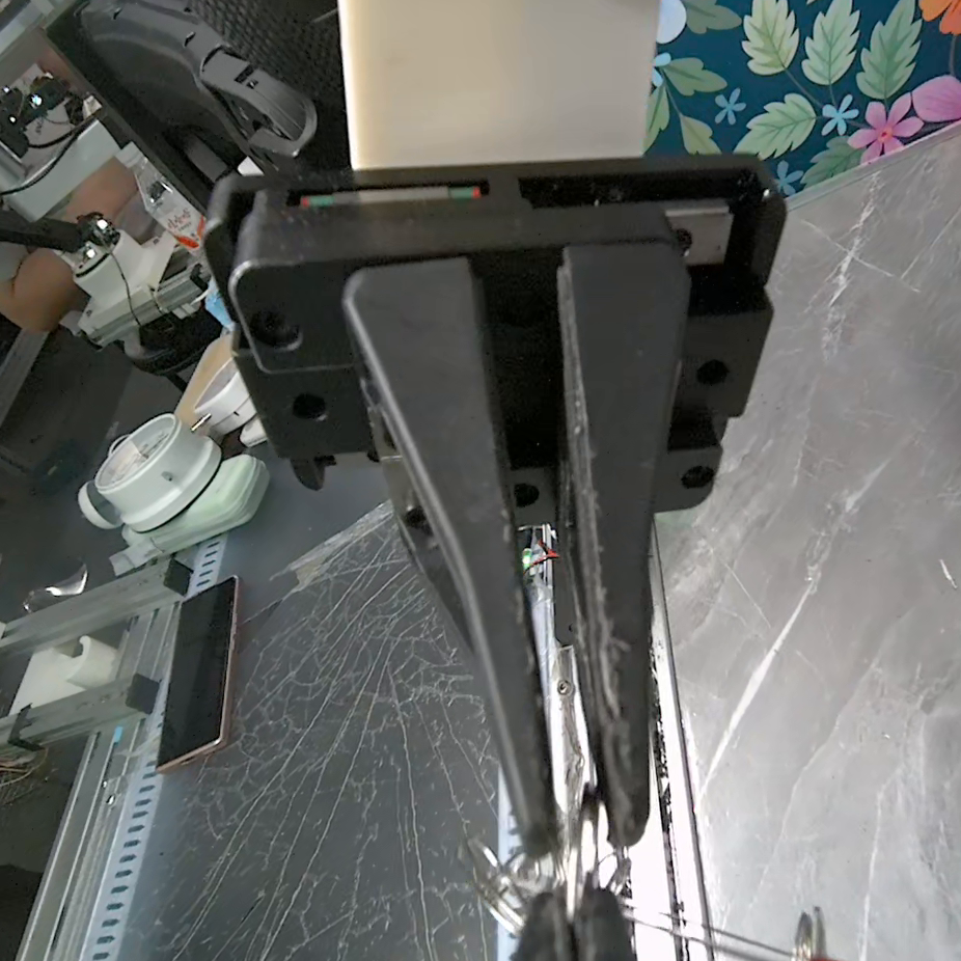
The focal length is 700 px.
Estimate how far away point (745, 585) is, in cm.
46.1
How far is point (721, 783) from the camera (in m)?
0.41
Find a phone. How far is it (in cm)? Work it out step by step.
Pixel: (208, 618)
Edge pixels: (194, 759), (205, 590)
Size in pixels = sqrt((205 - 194)^2 + (759 - 590)^2) = 169 px
Real size ≈ 16.0 cm
Distance = focal length * real size / size in pixels = 700 * 16.0 / 169 = 66.3 cm
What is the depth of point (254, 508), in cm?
72.4
